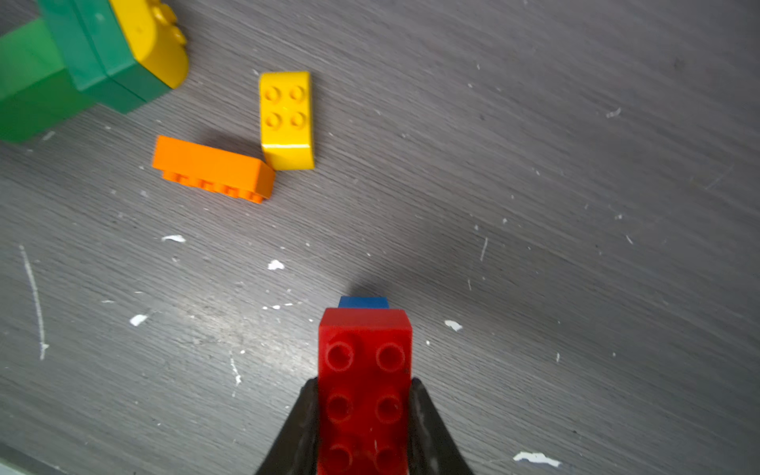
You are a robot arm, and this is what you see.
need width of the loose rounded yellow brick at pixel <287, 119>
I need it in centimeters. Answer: ~3 cm
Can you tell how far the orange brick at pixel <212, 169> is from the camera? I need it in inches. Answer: ~6 in
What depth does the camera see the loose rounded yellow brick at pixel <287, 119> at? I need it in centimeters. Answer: ~17 cm
